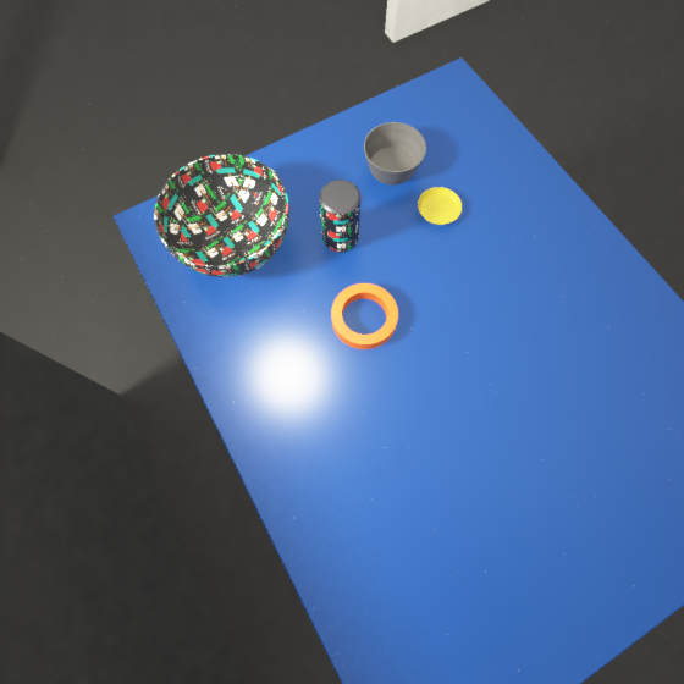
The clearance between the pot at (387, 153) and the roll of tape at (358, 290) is 215 mm.
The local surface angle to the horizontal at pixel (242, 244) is 0 deg.
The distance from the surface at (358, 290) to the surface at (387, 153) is 312 mm.
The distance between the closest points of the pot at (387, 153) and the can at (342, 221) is 98 mm.
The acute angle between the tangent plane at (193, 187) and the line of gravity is 20 deg.
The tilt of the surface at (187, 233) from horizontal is 46 deg.
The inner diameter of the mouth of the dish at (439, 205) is 78 mm.
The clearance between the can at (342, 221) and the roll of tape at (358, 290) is 77 mm.
